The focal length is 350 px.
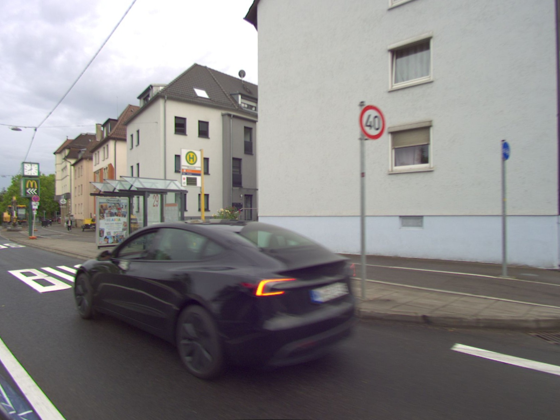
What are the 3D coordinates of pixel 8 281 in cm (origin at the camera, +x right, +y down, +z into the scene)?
(-646, 166, 819)

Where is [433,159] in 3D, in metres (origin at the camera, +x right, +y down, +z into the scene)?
(5.66, -1.83, 12.97)

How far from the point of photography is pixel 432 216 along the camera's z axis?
34.5ft

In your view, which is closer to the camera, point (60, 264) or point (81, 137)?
point (60, 264)

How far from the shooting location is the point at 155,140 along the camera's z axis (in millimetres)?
25894

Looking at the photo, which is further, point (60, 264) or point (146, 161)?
point (146, 161)

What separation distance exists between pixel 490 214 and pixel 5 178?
56687mm

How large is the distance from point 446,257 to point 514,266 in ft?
5.53

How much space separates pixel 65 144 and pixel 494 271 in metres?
82.8

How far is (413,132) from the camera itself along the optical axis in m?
11.1

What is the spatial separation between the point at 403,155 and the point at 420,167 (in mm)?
853

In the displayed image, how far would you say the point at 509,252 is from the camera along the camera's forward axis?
9333 millimetres

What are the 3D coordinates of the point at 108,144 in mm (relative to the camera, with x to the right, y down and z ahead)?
(-18542, -6916, 37381)

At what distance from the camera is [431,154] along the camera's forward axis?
13027mm

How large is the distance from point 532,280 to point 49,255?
17117 mm

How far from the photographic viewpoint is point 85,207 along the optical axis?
50.3 metres

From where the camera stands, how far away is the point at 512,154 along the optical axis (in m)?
9.31

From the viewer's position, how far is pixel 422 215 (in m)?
10.7

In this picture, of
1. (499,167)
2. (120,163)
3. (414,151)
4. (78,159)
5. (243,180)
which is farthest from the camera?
(78,159)

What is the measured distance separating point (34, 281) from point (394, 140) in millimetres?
10735

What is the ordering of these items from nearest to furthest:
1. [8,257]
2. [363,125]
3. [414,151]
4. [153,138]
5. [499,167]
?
[363,125] → [499,167] → [414,151] → [8,257] → [153,138]

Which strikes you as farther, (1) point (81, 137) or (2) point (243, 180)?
(1) point (81, 137)

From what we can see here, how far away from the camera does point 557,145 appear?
871cm
